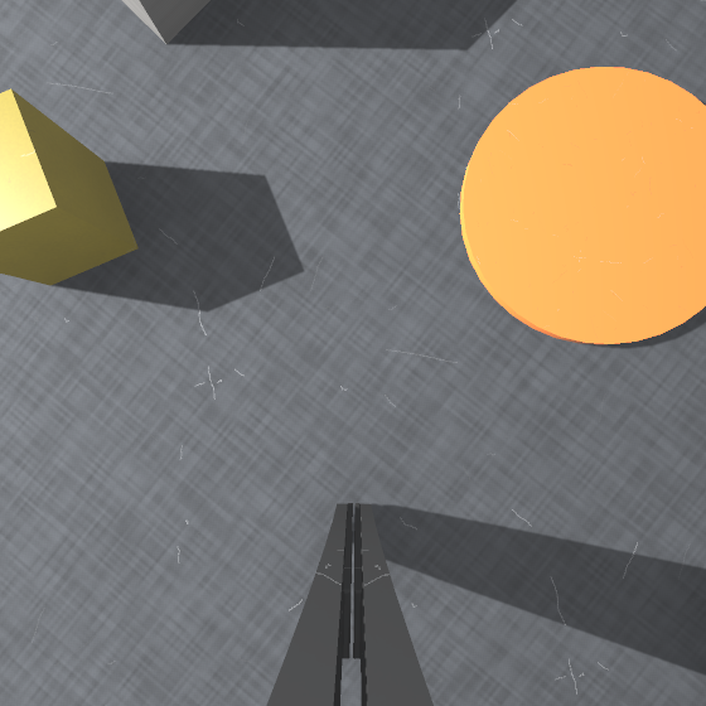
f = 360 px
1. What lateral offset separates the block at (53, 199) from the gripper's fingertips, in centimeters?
7.6cm left.
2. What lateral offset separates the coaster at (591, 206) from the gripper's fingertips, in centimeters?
7.6cm right.
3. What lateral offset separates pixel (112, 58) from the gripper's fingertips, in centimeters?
8.4cm left.
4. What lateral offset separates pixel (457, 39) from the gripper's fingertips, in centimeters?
3.5cm right.
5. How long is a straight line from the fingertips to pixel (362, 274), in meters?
0.082m.
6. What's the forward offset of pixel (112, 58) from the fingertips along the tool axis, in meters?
0.010m.
